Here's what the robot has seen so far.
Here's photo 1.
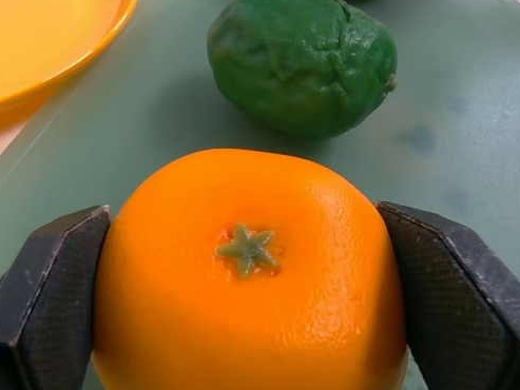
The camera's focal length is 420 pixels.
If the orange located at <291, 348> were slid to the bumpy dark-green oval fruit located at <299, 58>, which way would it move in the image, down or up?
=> Up
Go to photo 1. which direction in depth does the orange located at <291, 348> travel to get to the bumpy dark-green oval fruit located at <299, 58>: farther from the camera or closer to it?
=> Farther
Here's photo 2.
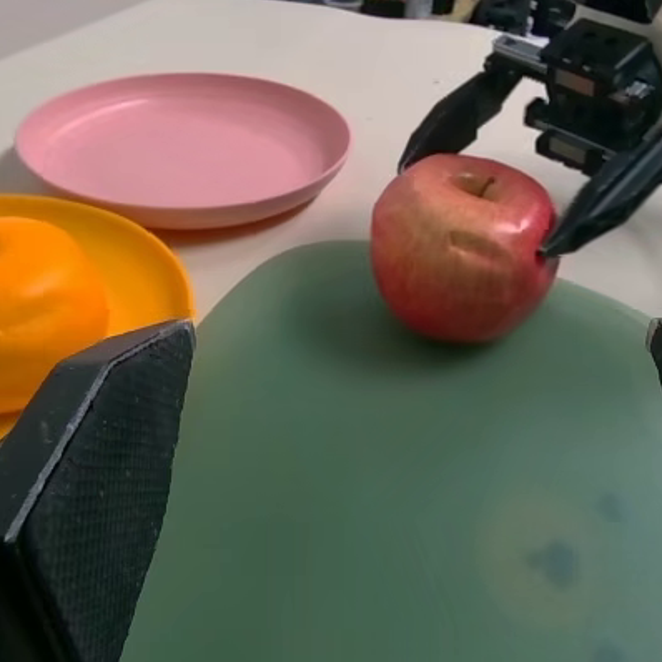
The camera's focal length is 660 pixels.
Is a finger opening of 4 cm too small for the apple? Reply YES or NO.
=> YES
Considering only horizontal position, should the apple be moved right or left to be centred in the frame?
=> Left
